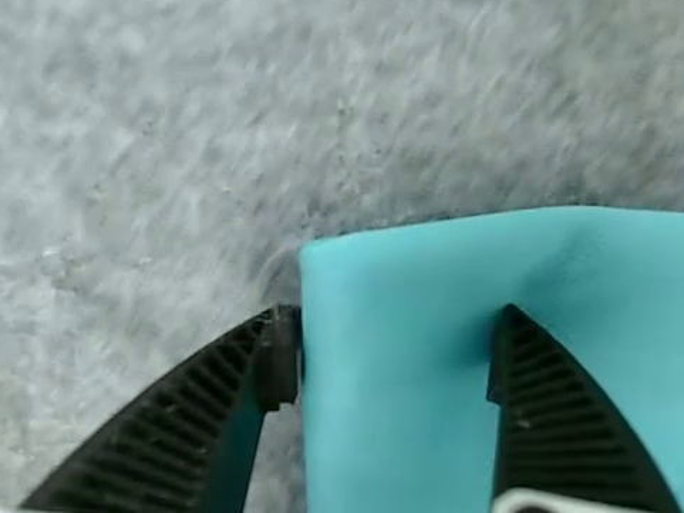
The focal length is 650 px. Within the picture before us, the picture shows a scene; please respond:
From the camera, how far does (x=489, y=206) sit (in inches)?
4.56

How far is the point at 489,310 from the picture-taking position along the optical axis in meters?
0.119

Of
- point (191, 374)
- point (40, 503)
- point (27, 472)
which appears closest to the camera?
point (40, 503)

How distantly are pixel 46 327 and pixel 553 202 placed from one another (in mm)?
95

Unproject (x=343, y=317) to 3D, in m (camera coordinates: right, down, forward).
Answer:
(0.000, 0.011, 0.116)

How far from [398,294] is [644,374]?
51 mm

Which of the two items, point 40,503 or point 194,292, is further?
point 194,292

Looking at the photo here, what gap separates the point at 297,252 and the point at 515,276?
3.9cm

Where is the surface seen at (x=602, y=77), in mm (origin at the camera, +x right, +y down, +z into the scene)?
(44, -30, 110)

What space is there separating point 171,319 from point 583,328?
0.076 metres

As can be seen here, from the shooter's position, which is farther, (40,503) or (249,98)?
(249,98)

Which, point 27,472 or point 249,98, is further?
point 27,472

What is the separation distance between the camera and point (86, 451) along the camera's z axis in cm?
8.9

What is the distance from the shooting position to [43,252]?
0.370 feet

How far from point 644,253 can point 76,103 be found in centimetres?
10.1

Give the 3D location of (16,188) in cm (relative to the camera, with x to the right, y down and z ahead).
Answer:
(-5.5, -1.2, 10.8)

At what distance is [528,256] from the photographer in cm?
11.6

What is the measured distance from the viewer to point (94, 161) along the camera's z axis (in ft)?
0.352

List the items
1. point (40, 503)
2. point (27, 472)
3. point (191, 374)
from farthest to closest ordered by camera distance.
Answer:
1. point (27, 472)
2. point (191, 374)
3. point (40, 503)

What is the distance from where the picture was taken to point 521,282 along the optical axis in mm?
118

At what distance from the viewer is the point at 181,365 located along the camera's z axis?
10.5cm

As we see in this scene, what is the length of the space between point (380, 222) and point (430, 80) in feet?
0.085

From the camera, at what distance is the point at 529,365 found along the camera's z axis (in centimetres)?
10.8
